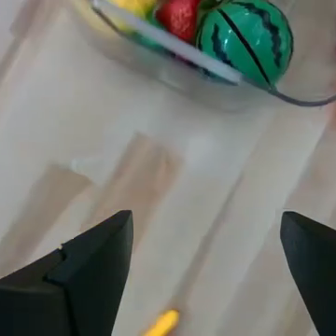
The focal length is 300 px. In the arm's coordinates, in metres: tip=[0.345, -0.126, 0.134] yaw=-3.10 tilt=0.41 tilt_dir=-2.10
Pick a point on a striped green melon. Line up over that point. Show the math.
Striped green melon: at (246, 43)
Spot straight below the gripper: (156, 195)
Error right in the image ≈ 0.043 m
Error up in the image ≈ 0.093 m
Image right, in the arm's axes = (cos(yaw), sin(yaw)) = (cos(-3.10), sin(-3.10)) = (-0.999, -0.042)
Image up, in the arm's axes = (-sin(yaw), cos(yaw)) = (0.042, -0.999)
Move = error right × image right + error up × image up = 0.043 × (-0.999, -0.042) + 0.093 × (0.042, -0.999) = (-0.039, -0.095) m
Target = tip + move = (0.345, -0.126) + (-0.039, -0.095) = (0.306, -0.221) m
Distance to move = √((-0.039)² + (-0.095)²) = 0.103 m
Lined up before the move (within 0.02 m)? 0.103 ≥ 0.02, so no
